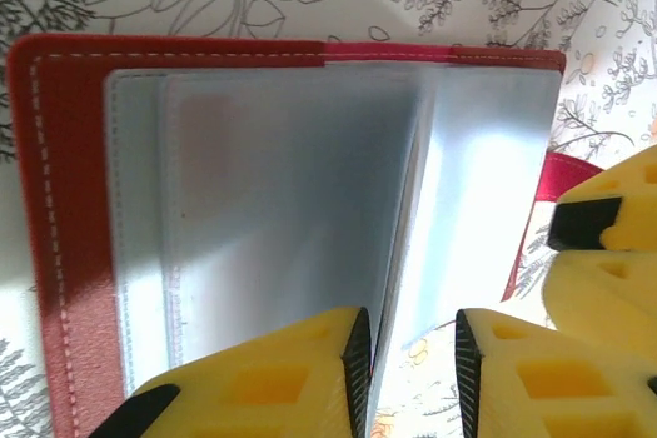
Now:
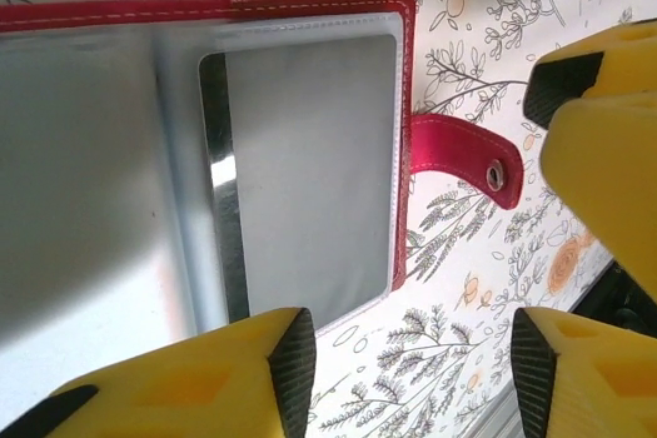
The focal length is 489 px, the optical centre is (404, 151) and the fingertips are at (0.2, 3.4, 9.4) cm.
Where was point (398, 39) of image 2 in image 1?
[552, 89]
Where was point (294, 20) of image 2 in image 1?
[489, 68]
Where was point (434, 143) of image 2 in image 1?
[553, 177]
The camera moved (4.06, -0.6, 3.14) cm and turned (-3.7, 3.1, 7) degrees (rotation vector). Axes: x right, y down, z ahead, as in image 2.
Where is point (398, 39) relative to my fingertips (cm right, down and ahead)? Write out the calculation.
Match in image 1: (552, 89)
Lens distortion: small
Without the rotation = (552, 89) rotated by (3.7, -3.1, -7) degrees = (515, 42)
Shift in x = 515 - 398 = 117 px
Pixels from centre = 515 - 404 = 111 px
Depth = (focal length × move right - pixels from centre × move ahead) / shift = (489 × 4.06 - 111 × 3.14) / 117 = (1985.34 - 348.54) / 117 = 1636.8 / 117 = 14.0 cm
Right of the camera = (x - centre x) × depth / focal length = (398 - 404) × 14.0 / 489 = -0.2 cm
Down from the camera = (y - centre y) × depth / focal length = (39 - 151) × 14.0 / 489 = -3.2 cm
Offset = (right, down, depth) - fingertips = (-0.2, -3.2, 14.0) - (0.2, 3.4, 9.4) = (-0.4, -6.6, 4.6) cm
Between the fingers? no
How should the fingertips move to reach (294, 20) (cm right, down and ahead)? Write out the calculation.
Match in image 1: (489, 68)
Lens distortion: small
Without the rotation = (489, 68) rotated by (3.7, -3.1, -7) degrees = (450, 28)
Shift in x = 450 - 294 = 156 px
Pixels from centre = 450 - 404 = 46 px
Depth = (focal length × move right - pixels from centre × move ahead) / shift = (489 × 4.06 - 46 × 3.14) / 156 = (1985.34 - 144.44) / 156 = 1840.9 / 156 = 11.8 cm
Right of the camera = (x - centre x) × depth / focal length = (294 - 404) × 11.8 / 489 = -2.7 cm
Down from the camera = (y - centre y) × depth / focal length = (20 - 151) × 11.8 / 489 = -3.2 cm
Offset = (right, down, depth) - fingertips = (-2.7, -3.2, 11.8) - (0.2, 3.4, 9.4) = (-2.9, -6.6, 2.4) cm
Between the fingers? no
